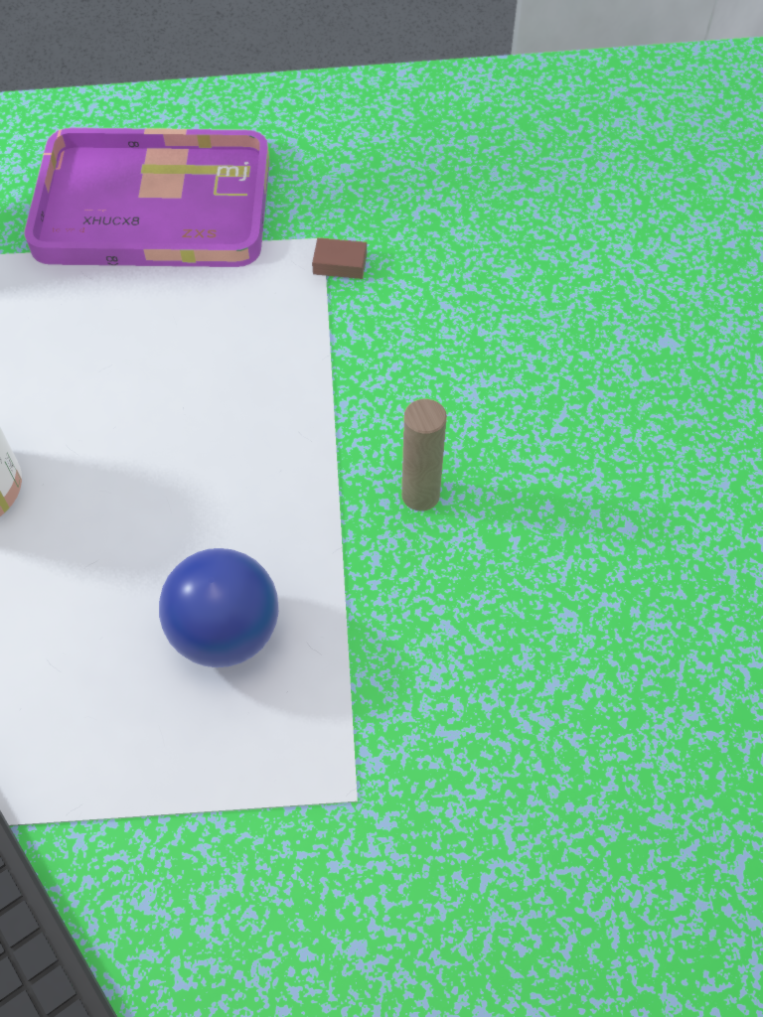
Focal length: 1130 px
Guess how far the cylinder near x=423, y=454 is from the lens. 651 millimetres.
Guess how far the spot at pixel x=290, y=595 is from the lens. 674 millimetres.
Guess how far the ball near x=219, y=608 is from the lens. 599 millimetres.
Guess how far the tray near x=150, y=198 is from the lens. 841 millimetres.
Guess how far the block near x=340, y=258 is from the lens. 797 millimetres.
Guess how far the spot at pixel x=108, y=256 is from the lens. 802 millimetres.
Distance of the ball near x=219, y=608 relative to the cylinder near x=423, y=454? 149 millimetres.
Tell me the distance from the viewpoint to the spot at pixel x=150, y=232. 823 millimetres.
